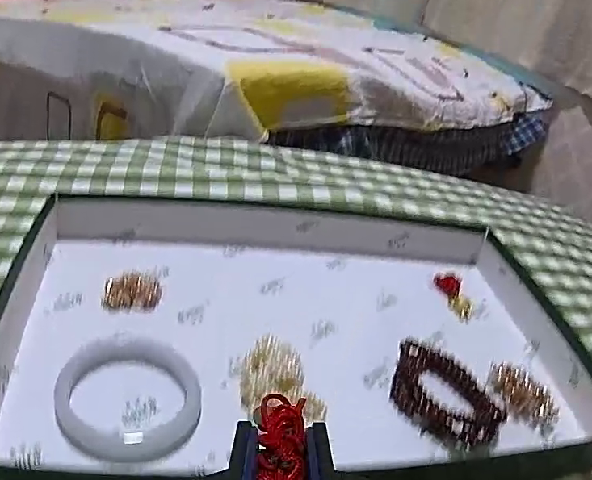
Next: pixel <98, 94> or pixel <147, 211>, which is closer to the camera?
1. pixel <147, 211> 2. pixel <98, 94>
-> 1.
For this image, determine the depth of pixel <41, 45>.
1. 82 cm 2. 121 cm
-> 1.
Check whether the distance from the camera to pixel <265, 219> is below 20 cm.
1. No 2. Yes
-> 1.
